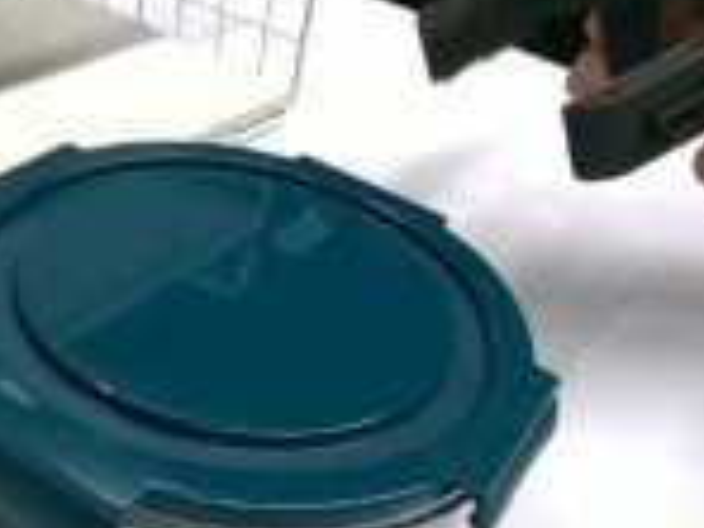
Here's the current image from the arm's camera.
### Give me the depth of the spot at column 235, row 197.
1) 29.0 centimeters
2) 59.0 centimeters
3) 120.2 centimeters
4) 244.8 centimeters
1)

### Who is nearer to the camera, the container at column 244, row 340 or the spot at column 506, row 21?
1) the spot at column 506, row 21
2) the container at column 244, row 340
2)

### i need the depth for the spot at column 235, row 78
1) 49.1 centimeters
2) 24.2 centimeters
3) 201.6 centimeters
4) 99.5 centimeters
1)

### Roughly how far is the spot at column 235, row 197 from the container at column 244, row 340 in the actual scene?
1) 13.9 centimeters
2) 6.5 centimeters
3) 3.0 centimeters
2)

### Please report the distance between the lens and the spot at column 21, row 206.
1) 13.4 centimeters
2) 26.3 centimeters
2)

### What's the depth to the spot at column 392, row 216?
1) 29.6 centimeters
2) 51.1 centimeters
1)

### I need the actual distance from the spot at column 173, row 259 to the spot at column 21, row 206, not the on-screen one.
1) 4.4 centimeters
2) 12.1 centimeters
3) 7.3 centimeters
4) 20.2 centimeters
1)

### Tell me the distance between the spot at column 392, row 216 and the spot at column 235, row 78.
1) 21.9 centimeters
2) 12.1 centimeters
1)

